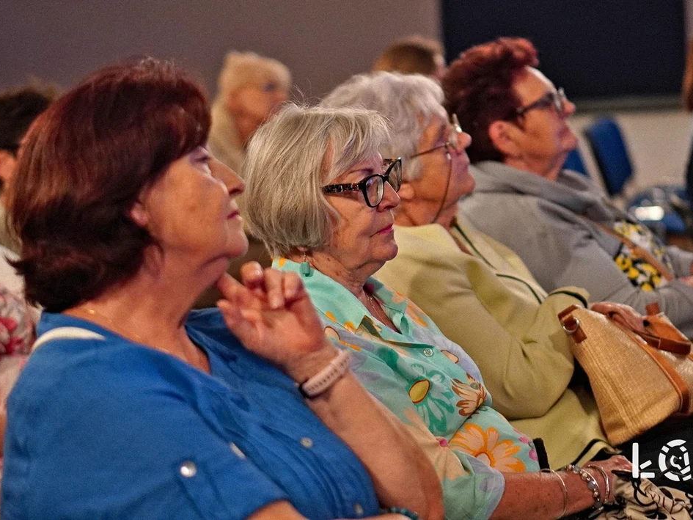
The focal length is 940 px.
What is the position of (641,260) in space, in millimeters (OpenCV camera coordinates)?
(975, 0, 3054)

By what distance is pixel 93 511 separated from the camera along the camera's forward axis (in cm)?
122

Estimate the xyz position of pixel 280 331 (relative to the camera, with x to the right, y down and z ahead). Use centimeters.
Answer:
(-10, 11, 143)

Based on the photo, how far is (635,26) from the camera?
7091 mm

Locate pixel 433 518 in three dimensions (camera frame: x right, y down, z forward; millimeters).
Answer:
(143, 427, 1539)

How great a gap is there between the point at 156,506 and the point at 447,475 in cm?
61

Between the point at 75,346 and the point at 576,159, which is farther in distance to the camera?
the point at 576,159

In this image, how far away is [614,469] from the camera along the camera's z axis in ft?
6.51

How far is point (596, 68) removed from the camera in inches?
284

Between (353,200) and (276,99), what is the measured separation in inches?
156

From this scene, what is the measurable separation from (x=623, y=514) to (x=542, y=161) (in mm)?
1505

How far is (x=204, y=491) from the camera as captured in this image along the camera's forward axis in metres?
1.22

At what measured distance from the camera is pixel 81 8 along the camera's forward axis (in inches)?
226

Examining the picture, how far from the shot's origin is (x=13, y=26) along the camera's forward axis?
5543 millimetres

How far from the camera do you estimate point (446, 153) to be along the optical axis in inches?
98.6

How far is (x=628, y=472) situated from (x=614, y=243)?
1211mm

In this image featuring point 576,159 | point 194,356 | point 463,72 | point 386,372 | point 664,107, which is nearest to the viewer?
point 194,356

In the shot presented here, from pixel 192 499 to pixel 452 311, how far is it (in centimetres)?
109

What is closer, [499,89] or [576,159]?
[499,89]

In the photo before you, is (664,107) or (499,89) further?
(664,107)

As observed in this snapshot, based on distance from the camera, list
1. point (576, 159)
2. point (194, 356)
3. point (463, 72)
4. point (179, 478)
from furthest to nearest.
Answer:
point (576, 159)
point (463, 72)
point (194, 356)
point (179, 478)

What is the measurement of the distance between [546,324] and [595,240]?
79cm

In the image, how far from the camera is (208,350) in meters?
1.49
